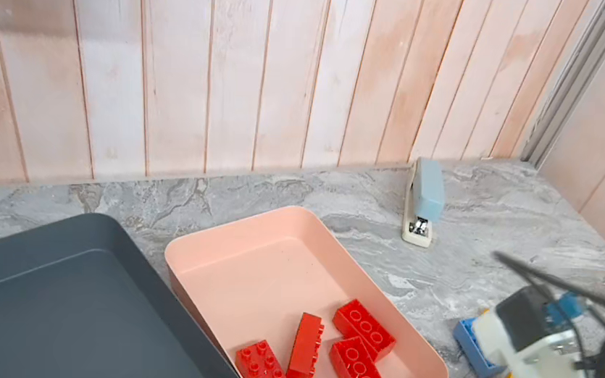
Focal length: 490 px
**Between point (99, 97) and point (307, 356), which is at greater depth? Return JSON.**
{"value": "point (99, 97)"}

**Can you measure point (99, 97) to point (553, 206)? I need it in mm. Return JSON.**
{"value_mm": 700}

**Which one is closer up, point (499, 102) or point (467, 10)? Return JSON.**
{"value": "point (467, 10)"}

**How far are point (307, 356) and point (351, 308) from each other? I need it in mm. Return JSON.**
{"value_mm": 91}

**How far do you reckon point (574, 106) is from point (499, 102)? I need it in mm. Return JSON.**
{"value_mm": 150}

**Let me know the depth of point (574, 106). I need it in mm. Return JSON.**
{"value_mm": 884}

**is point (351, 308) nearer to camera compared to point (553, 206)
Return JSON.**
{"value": true}

